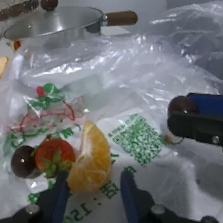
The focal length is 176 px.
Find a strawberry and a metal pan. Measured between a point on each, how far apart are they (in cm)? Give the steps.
Strawberry: at (54, 155), depth ≈ 12.9 cm
Metal pan: at (64, 24), depth ≈ 27.7 cm
Offset across the image ≈ 21.7 cm
Depth offset = 27.7 - 12.9 = 14.8 cm
Straight-line distance = sqrt(offset across the image^2 + depth offset^2) = sqrt(21.7^2 + 14.8^2) = 26.3 cm
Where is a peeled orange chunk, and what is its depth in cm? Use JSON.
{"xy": [91, 161], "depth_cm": 12.6}
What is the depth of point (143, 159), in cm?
15.2
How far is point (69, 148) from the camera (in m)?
0.14
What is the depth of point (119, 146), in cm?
16.3
